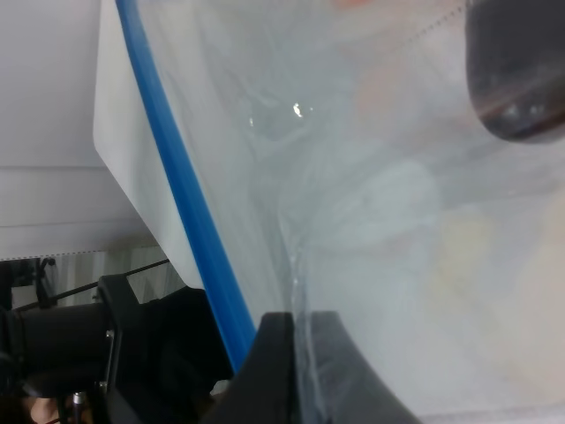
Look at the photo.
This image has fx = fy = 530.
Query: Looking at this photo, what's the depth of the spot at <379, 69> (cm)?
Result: The spot at <379, 69> sits about 34.4 centimeters away.
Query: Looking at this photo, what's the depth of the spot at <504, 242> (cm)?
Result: The spot at <504, 242> sits about 27.0 centimeters away.
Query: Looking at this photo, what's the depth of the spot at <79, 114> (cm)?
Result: The spot at <79, 114> sits about 102.9 centimeters away.
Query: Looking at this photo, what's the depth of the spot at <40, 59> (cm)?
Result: The spot at <40, 59> sits about 89.7 centimeters away.
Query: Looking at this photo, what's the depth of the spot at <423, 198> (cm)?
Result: The spot at <423, 198> sits about 31.4 centimeters away.
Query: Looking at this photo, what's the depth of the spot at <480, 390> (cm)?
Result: The spot at <480, 390> sits about 26.7 centimeters away.
